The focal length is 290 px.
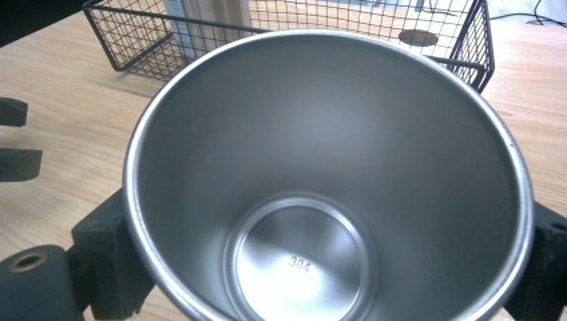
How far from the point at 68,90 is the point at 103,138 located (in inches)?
4.64

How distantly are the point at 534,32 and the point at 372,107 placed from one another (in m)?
0.431

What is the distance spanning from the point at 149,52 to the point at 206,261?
14.55 inches

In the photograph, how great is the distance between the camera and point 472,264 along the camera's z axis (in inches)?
2.75

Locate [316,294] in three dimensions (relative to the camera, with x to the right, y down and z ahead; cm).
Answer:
(1.2, 5.0, 10.7)

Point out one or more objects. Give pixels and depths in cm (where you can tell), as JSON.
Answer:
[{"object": "basket", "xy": [134, 40]}, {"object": "cup", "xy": [321, 181], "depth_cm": 12.6}]

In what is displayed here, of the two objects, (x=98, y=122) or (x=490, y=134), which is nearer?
(x=490, y=134)

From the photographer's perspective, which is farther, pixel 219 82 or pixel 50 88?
pixel 50 88

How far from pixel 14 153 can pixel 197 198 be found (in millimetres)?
190

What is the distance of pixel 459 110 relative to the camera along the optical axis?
0.080m

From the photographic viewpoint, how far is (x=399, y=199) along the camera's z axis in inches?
3.98

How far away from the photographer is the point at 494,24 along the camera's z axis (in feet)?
1.300

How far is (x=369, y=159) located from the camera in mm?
107

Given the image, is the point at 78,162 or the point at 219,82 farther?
the point at 78,162

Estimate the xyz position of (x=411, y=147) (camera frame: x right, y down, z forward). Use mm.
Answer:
(42, -4, 94)

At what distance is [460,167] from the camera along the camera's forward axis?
81mm

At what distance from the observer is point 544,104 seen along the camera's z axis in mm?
277

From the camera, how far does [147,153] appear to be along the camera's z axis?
6.9cm
